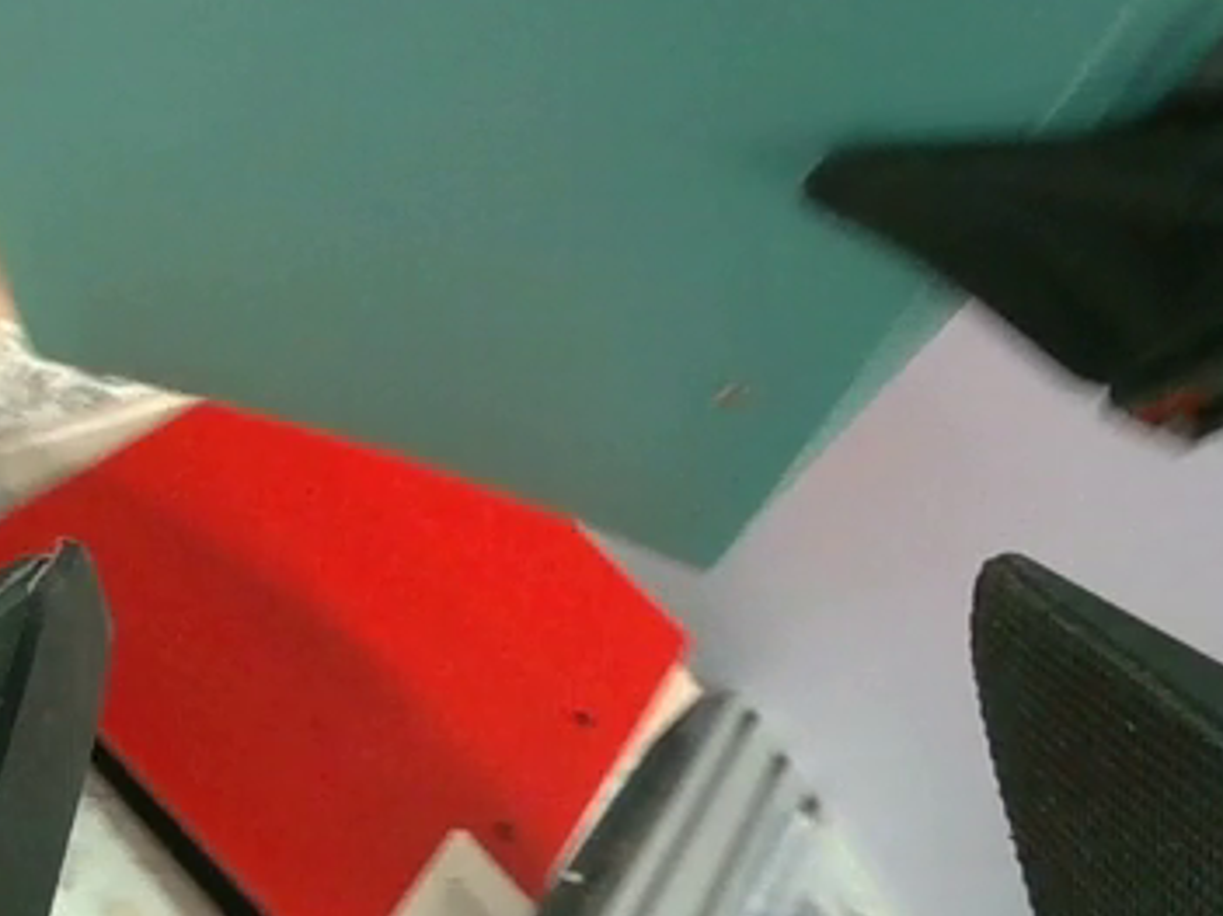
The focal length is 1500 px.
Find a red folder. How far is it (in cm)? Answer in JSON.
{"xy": [395, 660], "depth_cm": 59.6}
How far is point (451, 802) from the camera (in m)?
0.56
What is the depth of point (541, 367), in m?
0.41
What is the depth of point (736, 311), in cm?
37.0
